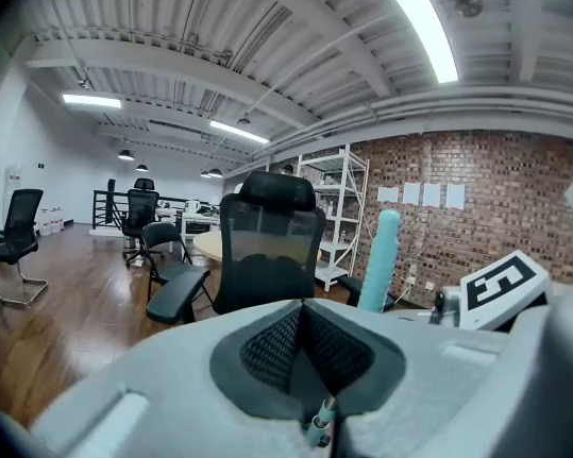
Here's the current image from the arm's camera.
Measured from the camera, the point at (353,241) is 220.6 centimeters away.
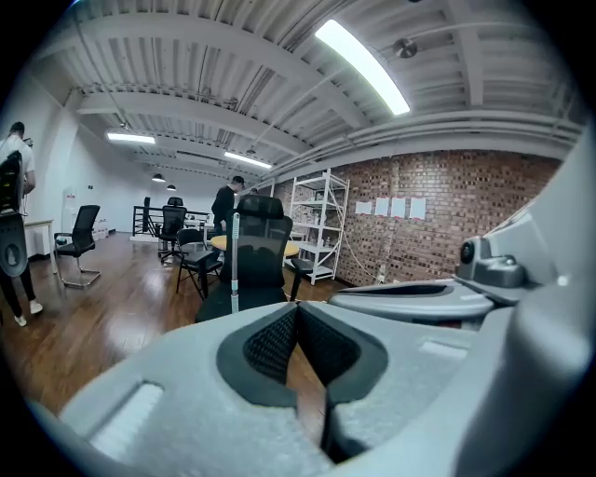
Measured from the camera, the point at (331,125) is 220.8 centimeters away.
